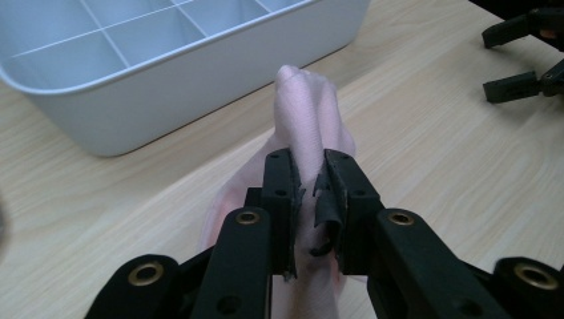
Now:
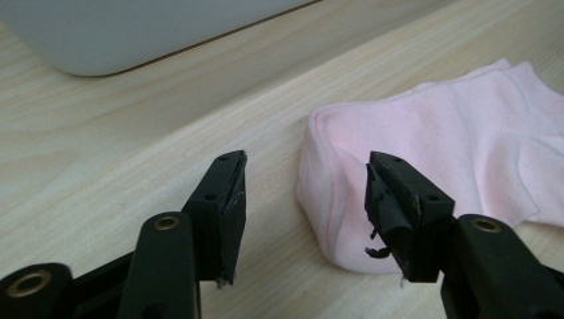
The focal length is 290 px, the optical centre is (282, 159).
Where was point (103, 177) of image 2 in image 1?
[122, 220]
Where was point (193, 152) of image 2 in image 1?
[179, 199]
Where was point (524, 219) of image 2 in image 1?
hidden
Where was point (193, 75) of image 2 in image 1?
[178, 148]
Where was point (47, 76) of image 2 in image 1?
[84, 158]
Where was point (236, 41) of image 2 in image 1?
[206, 123]
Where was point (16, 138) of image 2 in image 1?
[68, 200]
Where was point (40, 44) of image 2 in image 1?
[85, 143]
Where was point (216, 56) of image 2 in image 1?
[193, 134]
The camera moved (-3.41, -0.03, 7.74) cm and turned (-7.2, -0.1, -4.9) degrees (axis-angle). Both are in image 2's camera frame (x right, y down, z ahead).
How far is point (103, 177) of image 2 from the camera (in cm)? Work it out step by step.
Same point in image 1: (122, 220)
Lens distortion: small
With the camera's turn undone = (122, 220) rotated by (7.2, 0.1, 4.9) degrees = (122, 169)
Disparity in x = 122 - 103 = 19 px
Pixels from centre = 122 - 282 = -160 px
Depth = (focal length * move right - pixels from centre * move ahead) / disparity = (290 * (-3.41) - (-160) * 7.74) / 19 = (-988.9 - (-1238.4)) / 19 = 249.5 / 19 = 13.1 cm
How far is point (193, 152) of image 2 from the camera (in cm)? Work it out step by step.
Same point in image 1: (179, 199)
Lens distortion: small
With the camera's turn undone = (179, 199) rotated by (7.2, 0.1, 4.9) degrees = (179, 154)
Disparity in x = 179 - 193 = -14 px
Pixels from centre = 179 - 282 = -103 px
Depth = (focal length * move right - pixels from centre * move ahead) / disparity = (290 * (-3.41) - (-103) * 7.74) / (-14) = (-988.9 - (-797.22)) / (-14) = -191.68 / (-14) = 13.7 cm
